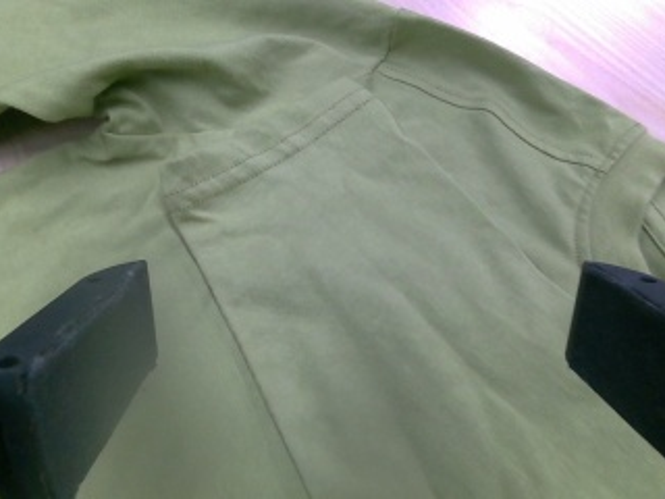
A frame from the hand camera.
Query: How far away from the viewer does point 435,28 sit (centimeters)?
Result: 20.8
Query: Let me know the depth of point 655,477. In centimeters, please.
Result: 14.2
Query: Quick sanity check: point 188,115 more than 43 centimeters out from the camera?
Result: No.
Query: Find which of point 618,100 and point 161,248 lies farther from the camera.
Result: point 618,100
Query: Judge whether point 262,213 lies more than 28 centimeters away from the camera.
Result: No.
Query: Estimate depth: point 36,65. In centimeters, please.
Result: 20.4
